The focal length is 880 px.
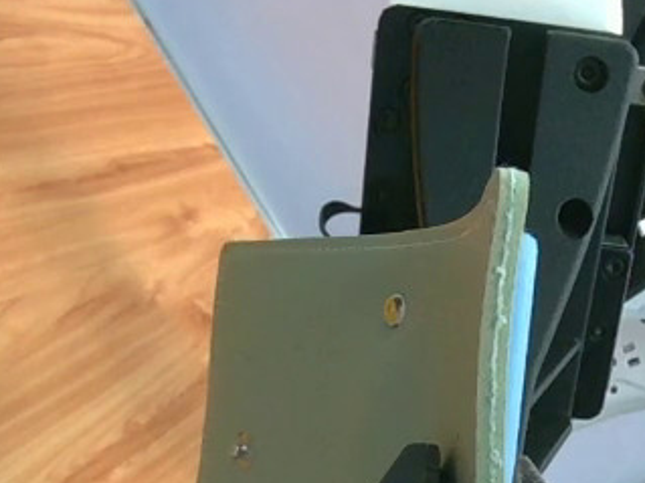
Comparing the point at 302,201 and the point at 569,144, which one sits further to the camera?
the point at 302,201

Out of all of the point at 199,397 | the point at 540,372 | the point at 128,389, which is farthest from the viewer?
the point at 199,397

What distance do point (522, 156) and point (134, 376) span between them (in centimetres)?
51.5

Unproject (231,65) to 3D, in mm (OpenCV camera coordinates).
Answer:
(-91, -183, 975)

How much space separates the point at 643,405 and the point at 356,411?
434 mm

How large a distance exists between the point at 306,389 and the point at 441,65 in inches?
3.07

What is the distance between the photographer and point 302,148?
966 millimetres

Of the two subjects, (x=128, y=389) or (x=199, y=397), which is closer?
(x=128, y=389)

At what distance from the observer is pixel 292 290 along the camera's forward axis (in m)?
0.197

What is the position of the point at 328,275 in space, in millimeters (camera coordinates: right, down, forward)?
(2, 7, 186)

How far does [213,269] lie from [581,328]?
1.979 feet

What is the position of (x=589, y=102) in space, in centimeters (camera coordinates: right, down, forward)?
(5.9, -3.1, 19.1)

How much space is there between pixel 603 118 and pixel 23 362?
19.31 inches

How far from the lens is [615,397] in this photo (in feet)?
1.785

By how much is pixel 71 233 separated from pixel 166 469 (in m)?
0.189

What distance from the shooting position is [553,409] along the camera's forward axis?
21.8 cm

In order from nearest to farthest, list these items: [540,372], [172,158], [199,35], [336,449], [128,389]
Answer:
[336,449]
[540,372]
[128,389]
[172,158]
[199,35]

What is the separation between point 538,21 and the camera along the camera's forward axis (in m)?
0.210

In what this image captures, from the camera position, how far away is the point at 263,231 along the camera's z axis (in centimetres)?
89.0

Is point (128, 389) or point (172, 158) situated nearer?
point (128, 389)

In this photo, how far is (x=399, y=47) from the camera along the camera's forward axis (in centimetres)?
21.4

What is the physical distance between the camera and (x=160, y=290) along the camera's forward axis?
73.3 cm

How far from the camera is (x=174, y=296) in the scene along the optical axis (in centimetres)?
74.4
